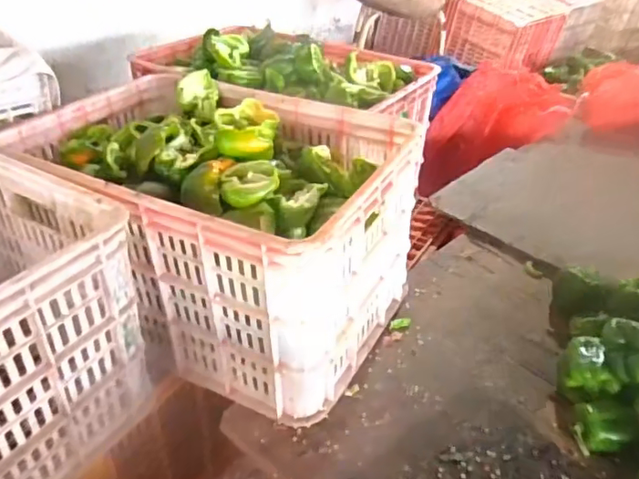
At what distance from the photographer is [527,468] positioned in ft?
2.131

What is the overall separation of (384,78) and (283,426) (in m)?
0.633

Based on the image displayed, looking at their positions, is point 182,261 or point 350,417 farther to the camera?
point 350,417

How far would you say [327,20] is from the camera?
201.3 centimetres

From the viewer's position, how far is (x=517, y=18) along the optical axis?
69.06 inches

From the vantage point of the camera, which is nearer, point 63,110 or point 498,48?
point 63,110

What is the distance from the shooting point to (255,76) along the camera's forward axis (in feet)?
3.190

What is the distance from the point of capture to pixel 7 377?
51.8 centimetres

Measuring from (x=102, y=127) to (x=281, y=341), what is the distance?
0.472 meters

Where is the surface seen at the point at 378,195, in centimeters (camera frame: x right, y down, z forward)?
(7.0, -5.1, 65.6)

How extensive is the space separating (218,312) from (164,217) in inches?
5.12

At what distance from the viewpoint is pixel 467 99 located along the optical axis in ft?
4.810

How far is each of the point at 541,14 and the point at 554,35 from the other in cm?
10.7

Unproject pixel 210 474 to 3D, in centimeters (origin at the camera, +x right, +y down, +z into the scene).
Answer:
(-18.9, 40.7, 95.9)

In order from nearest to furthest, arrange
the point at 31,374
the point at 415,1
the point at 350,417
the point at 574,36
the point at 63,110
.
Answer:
the point at 31,374 → the point at 350,417 → the point at 63,110 → the point at 415,1 → the point at 574,36

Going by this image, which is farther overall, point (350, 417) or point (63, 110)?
point (63, 110)

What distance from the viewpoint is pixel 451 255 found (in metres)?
1.008

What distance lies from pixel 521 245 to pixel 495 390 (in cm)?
38.5

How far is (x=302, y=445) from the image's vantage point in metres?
0.683

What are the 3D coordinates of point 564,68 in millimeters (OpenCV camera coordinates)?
(820, -569, 1861)

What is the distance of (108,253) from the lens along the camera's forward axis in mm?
571

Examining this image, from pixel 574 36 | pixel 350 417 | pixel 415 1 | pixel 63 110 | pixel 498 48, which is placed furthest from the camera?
pixel 574 36

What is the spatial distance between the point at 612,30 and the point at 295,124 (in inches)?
70.52
